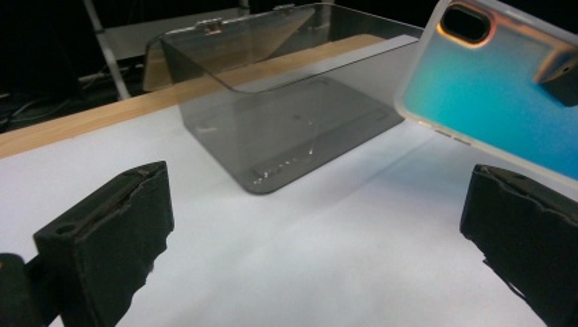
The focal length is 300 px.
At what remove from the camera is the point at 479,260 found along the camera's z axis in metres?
0.213

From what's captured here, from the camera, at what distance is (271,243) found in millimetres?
223

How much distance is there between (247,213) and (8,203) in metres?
0.206

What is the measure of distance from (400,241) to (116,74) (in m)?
1.659

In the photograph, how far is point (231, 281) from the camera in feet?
0.657

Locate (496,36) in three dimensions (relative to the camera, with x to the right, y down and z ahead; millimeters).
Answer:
(120, -74, 170)

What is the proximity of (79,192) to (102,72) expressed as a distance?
61.86 inches

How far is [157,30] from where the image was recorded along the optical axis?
5.027 ft

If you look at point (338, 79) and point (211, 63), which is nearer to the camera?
point (338, 79)

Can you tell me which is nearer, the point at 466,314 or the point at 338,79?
the point at 466,314

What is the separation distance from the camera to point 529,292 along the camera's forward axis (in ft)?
0.204

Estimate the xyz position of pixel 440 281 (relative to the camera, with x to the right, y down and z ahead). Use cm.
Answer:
(10.4, 8.0, 20.1)

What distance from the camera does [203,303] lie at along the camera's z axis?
0.620ft

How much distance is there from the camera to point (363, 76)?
25.4 cm

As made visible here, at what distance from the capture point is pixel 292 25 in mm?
385

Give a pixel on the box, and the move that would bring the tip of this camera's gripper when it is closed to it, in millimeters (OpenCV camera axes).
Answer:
(286, 116), offset (-11, -43, 108)

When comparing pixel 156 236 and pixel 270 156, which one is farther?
pixel 270 156

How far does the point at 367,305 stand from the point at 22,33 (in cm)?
165.5

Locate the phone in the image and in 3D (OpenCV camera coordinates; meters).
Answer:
[496,102], at (0.126, -0.037, 0.178)
